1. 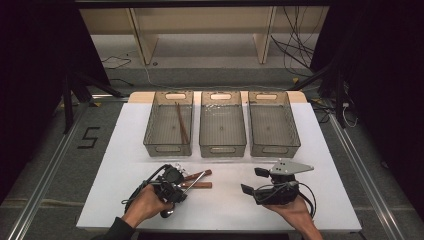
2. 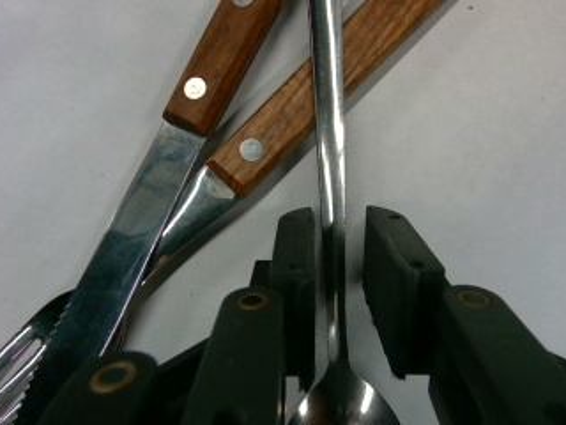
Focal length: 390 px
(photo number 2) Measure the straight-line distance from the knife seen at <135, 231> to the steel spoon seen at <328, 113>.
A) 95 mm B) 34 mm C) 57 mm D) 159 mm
C) 57 mm

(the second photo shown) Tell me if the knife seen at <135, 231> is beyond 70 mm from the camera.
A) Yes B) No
A) Yes

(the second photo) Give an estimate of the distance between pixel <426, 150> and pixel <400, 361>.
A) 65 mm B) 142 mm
A) 65 mm

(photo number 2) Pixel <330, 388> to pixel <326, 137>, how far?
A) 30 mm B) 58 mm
B) 58 mm

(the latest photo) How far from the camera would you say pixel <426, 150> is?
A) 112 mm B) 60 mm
A) 112 mm

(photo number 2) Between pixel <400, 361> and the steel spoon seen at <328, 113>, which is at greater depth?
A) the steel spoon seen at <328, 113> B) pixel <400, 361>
A) the steel spoon seen at <328, 113>

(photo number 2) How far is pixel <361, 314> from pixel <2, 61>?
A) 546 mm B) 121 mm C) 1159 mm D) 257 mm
B) 121 mm

